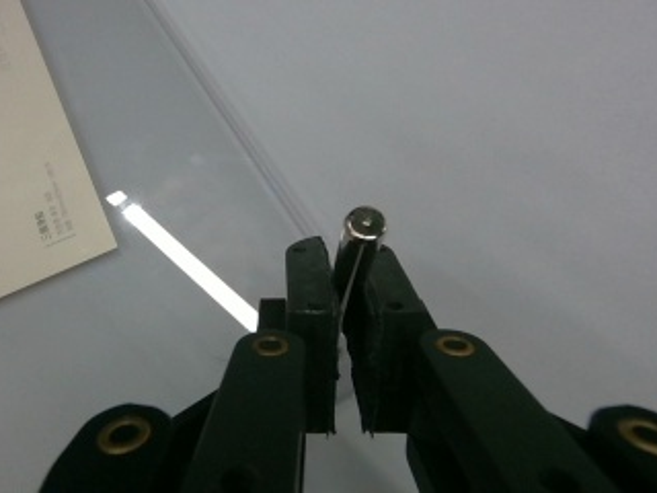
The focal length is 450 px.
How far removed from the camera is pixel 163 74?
16.5cm

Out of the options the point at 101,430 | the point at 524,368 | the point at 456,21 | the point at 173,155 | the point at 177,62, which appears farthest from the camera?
the point at 456,21

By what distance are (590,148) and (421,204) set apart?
6.9 cm

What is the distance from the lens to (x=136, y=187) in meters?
0.141

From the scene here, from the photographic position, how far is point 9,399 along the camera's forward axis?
108 millimetres

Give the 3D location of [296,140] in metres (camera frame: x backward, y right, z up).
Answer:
(-0.156, -0.011, 0.037)

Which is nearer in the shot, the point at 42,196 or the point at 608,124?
the point at 42,196

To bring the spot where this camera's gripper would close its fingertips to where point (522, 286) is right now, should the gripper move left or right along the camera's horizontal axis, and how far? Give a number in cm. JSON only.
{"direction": "right", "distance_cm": 5.7}

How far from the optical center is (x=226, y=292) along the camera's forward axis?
0.417ft

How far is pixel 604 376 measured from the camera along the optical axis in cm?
12.7

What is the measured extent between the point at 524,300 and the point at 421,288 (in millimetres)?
30

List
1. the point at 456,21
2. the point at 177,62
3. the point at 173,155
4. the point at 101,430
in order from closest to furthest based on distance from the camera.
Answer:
the point at 101,430 < the point at 173,155 < the point at 177,62 < the point at 456,21

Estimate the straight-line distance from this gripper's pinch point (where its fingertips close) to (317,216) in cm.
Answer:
3.4

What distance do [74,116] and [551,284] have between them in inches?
6.61

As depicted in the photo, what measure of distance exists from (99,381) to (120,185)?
0.062 metres

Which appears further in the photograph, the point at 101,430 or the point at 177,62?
the point at 177,62

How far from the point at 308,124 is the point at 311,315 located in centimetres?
10.3

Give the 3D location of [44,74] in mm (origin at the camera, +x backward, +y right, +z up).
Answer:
(-159, -107, 65)

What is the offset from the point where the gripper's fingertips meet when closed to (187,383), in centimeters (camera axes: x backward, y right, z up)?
(-0.2, -3.8, -2.9)

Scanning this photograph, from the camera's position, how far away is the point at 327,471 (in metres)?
0.108

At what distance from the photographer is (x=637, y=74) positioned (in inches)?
7.37

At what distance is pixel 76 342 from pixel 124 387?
19 millimetres

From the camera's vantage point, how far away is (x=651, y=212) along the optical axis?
0.155 meters

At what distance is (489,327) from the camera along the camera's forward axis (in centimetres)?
13.0

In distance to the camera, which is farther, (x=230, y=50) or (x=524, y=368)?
(x=230, y=50)

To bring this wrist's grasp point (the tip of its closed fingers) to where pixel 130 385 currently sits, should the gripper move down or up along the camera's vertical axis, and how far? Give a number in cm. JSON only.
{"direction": "down", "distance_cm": 3.0}

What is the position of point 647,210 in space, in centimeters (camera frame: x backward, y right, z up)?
(-15.5, 10.6, 1.2)
